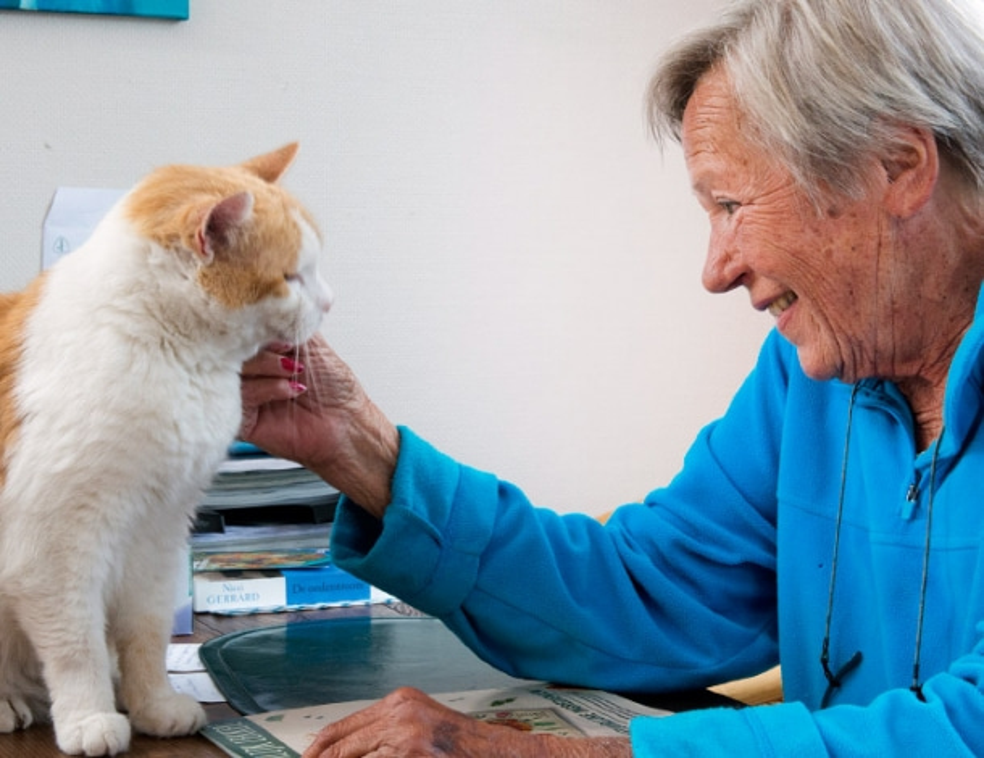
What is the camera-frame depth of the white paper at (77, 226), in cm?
143.8
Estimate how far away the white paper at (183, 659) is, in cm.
112.9
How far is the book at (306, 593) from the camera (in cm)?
135.3
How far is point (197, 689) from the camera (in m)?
1.029
